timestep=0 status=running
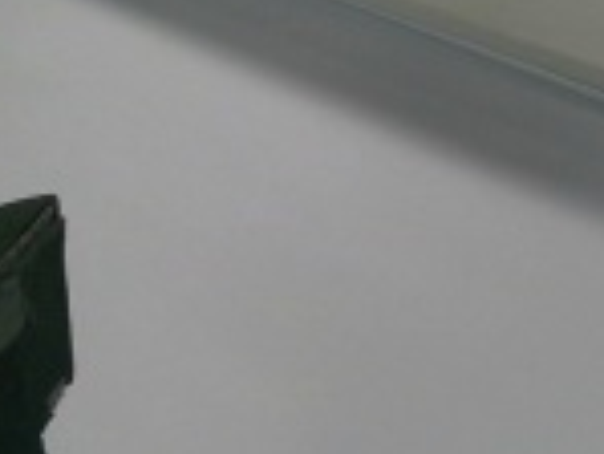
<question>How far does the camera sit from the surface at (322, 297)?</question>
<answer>269 millimetres.</answer>
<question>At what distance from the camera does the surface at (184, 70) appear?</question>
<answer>335 millimetres.</answer>
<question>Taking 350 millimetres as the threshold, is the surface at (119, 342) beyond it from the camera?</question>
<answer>No.</answer>
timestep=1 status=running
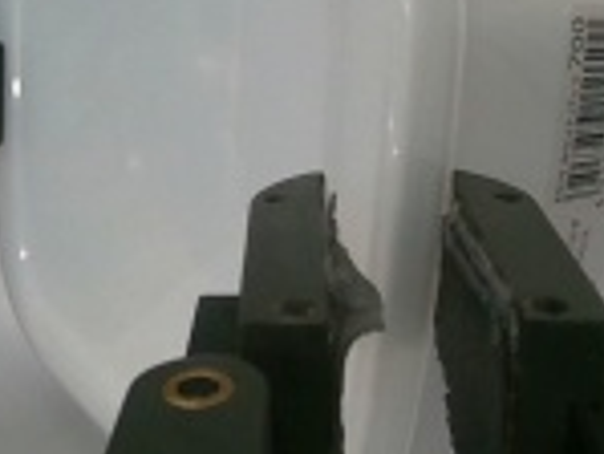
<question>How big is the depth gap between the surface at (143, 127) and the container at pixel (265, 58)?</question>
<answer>39 millimetres.</answer>
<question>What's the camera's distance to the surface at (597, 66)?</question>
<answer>139 millimetres.</answer>
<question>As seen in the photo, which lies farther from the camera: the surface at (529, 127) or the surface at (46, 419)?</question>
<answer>The surface at (46, 419).</answer>
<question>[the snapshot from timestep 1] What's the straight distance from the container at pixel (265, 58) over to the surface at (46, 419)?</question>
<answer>285 millimetres.</answer>
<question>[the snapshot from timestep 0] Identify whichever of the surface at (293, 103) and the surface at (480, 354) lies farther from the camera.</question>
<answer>The surface at (293, 103).</answer>
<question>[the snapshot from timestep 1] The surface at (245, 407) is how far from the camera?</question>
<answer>68 millimetres.</answer>
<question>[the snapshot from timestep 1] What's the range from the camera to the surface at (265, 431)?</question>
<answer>66 millimetres.</answer>
